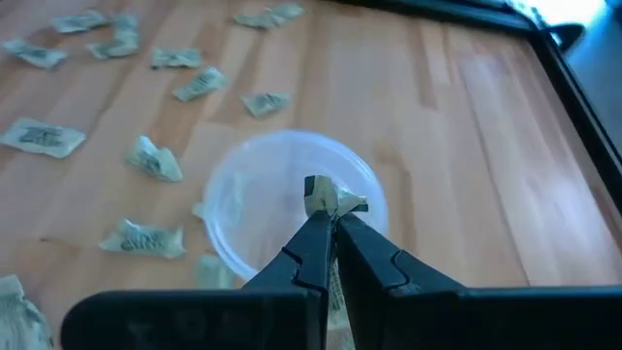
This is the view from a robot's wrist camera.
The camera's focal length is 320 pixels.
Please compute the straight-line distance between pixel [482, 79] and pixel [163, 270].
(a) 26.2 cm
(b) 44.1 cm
b

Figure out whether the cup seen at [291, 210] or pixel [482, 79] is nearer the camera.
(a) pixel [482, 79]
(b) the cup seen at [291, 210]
b

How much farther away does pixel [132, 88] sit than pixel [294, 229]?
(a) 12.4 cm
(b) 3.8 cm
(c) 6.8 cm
c

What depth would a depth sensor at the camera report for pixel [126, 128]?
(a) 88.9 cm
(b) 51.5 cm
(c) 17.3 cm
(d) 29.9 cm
d

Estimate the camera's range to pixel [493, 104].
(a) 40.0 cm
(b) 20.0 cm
a

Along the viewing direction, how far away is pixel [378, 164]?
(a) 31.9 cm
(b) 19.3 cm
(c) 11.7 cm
a

